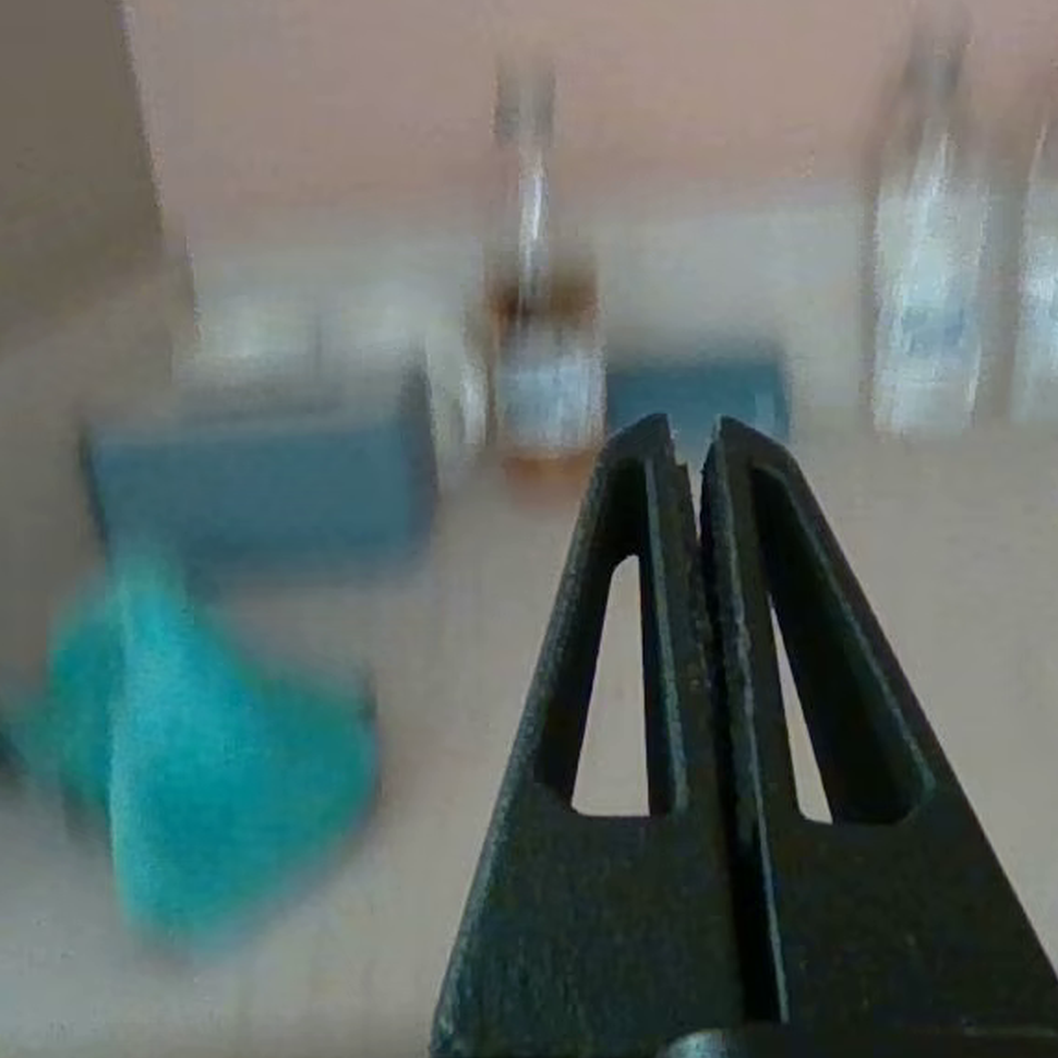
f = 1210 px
Input: distance from camera to the grey-blue tissue box near (270, 475)? I need it in m. Answer in a sentence.
Output: The grey-blue tissue box near (270, 475) sits about 0.596 m away.
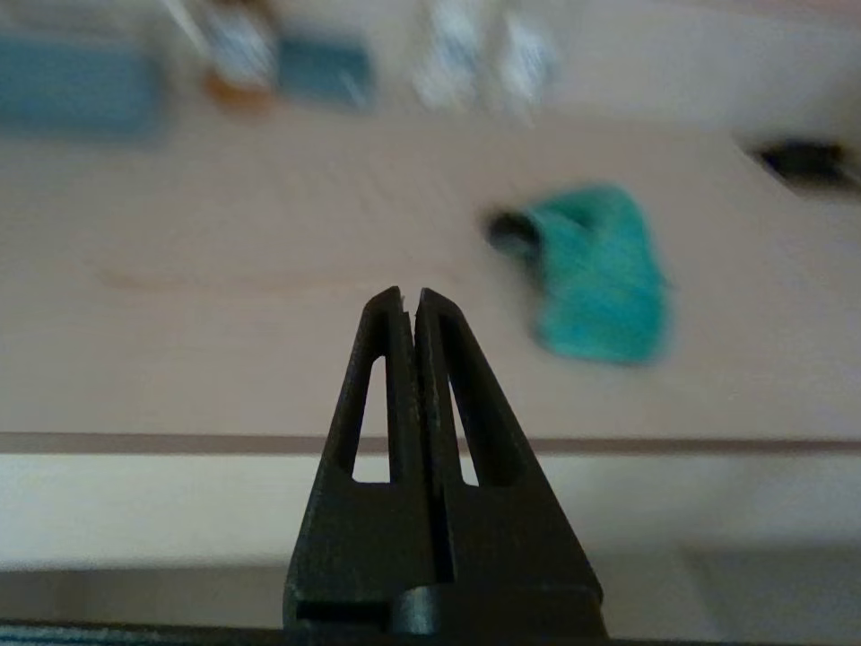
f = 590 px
Input: distance from camera to the teal cloth? I need it in m. Answer in a sentence.
Output: The teal cloth sits about 0.417 m away.
